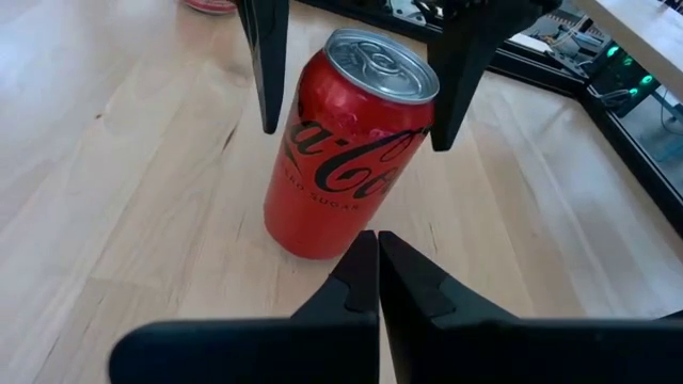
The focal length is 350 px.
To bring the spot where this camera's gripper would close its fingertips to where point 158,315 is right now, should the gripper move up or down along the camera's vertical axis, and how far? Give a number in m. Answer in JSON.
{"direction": "down", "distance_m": 0.043}

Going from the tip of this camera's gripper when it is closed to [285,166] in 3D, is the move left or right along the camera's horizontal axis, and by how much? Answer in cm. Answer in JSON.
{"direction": "left", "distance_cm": 3.7}

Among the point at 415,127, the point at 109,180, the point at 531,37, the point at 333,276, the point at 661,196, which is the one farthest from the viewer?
the point at 531,37

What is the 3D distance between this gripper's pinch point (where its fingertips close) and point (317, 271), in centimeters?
11.3

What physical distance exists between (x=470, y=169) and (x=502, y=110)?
15.1cm

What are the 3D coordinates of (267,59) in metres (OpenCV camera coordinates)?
(-0.032, -0.056, 0.148)

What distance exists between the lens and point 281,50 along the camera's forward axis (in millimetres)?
150

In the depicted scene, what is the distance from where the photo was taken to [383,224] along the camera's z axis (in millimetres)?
256

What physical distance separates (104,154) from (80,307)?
0.101 m

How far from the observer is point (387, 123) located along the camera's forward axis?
0.133 m

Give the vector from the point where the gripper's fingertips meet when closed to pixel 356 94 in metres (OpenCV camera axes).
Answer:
(-0.005, -0.054, 0.020)

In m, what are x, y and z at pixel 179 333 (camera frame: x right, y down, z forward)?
(-0.017, 0.015, 0.036)

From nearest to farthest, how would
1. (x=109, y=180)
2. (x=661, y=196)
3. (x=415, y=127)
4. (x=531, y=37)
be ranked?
(x=415, y=127), (x=109, y=180), (x=661, y=196), (x=531, y=37)

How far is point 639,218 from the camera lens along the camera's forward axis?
372mm

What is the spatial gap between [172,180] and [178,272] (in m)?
0.065

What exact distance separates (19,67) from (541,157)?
1.567 feet

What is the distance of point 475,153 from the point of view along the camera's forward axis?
0.353 meters

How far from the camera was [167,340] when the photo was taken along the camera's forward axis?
3.5 centimetres

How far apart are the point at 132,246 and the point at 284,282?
0.279 ft

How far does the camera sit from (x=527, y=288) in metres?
0.259

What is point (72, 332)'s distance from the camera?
0.514 ft

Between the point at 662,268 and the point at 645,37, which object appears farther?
the point at 662,268

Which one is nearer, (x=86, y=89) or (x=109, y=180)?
(x=109, y=180)

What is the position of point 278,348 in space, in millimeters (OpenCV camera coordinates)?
(-7, 16, 36)

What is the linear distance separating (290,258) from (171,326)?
0.593 feet

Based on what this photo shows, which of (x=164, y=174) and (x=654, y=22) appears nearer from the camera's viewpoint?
(x=164, y=174)

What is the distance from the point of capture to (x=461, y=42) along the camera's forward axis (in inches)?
6.97
